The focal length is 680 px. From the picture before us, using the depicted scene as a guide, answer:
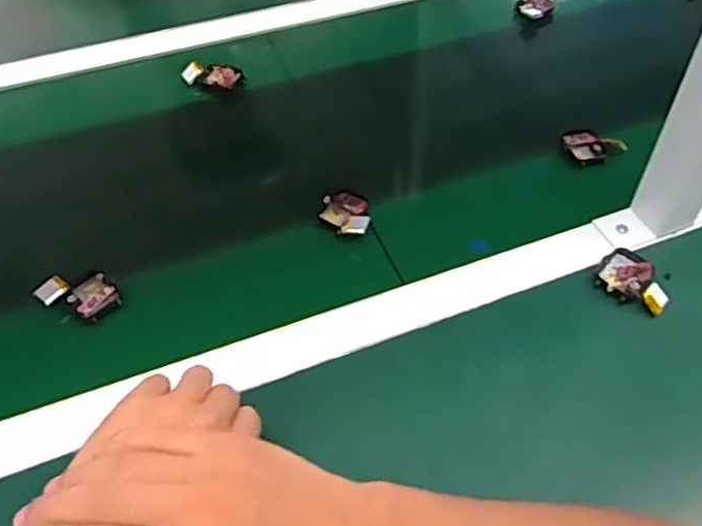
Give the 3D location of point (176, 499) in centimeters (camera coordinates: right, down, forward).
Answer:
(-7.9, 10.8, 32.0)

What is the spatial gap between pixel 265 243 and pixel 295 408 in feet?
0.559

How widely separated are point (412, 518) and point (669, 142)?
1.161 ft

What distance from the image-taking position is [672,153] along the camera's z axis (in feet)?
1.700

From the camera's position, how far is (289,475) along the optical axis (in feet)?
1.149

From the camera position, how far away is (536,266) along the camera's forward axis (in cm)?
55.3

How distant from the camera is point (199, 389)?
16.13 inches

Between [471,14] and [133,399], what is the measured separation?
755mm

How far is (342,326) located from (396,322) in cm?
4.3

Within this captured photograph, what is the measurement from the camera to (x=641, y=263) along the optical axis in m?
0.521

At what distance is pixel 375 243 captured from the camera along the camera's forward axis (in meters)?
0.582

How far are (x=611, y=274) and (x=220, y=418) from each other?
0.317 metres

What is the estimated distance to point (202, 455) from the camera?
344mm

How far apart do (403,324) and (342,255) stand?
0.099 meters

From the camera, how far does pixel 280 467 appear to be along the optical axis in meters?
0.353

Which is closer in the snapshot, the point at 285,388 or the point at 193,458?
the point at 193,458

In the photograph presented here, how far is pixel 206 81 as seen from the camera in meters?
0.704

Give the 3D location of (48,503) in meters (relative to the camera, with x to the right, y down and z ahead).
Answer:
(-0.138, 0.109, 0.322)

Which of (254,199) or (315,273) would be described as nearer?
(315,273)

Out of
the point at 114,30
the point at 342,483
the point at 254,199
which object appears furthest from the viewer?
the point at 254,199

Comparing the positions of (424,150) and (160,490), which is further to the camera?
(424,150)

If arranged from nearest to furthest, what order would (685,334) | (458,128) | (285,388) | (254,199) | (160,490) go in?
(160,490) < (285,388) < (685,334) < (458,128) < (254,199)

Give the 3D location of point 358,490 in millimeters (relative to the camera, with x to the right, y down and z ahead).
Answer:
(4, 117, 357)
